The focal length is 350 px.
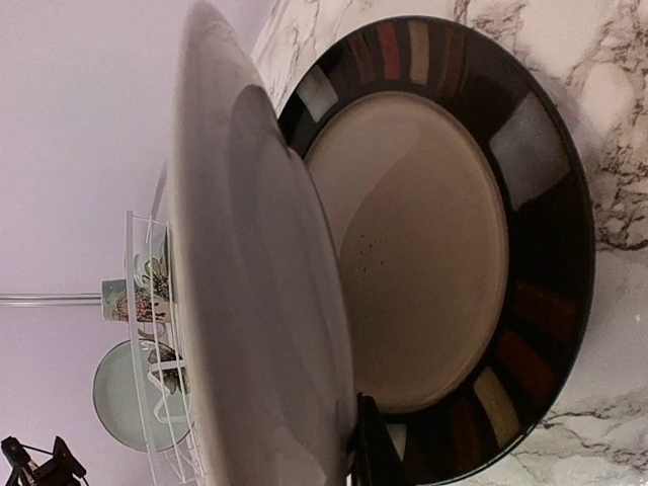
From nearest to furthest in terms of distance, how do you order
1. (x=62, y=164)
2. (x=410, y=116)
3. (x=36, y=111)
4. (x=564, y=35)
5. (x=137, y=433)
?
(x=564, y=35)
(x=410, y=116)
(x=36, y=111)
(x=62, y=164)
(x=137, y=433)

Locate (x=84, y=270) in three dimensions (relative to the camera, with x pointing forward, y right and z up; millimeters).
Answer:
(765, -597, -79)

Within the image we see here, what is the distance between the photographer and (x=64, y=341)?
0.816 metres

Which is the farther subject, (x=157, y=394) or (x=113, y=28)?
(x=157, y=394)

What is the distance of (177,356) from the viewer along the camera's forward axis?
1.780ft

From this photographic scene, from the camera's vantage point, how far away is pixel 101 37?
298 mm

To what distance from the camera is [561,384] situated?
0.240 ft

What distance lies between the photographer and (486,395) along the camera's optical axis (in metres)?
0.102

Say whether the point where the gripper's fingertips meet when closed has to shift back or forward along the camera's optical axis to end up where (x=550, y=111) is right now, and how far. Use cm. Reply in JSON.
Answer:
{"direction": "back", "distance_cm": 1.7}

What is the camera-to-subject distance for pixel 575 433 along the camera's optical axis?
8.6 cm

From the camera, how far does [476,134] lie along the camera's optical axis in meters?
0.112

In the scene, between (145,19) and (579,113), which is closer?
(579,113)

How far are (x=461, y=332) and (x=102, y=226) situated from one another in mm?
703

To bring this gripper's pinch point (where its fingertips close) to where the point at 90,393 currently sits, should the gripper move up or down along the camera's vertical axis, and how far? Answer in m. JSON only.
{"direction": "down", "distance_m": 0.384}

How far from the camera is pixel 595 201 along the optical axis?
0.088 metres

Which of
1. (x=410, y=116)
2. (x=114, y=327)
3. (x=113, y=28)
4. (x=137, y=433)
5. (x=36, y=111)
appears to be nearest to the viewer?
(x=410, y=116)

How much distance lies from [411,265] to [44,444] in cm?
107.3

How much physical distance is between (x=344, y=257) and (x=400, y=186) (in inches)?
2.12

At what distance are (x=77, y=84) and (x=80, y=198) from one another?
25.8 centimetres

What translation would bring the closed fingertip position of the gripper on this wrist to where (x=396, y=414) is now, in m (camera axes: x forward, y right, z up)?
(0.051, 0.036, -0.029)

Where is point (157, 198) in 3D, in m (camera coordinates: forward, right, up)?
(0.596, -0.291, 0.076)

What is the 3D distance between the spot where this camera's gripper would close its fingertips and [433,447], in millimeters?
60

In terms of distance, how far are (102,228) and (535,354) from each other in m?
0.740

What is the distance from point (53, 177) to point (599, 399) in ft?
2.197

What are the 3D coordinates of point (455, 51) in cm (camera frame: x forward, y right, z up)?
(10.7, 5.1, 6.8)

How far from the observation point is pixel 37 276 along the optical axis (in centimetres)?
72.4

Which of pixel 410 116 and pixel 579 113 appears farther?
pixel 410 116
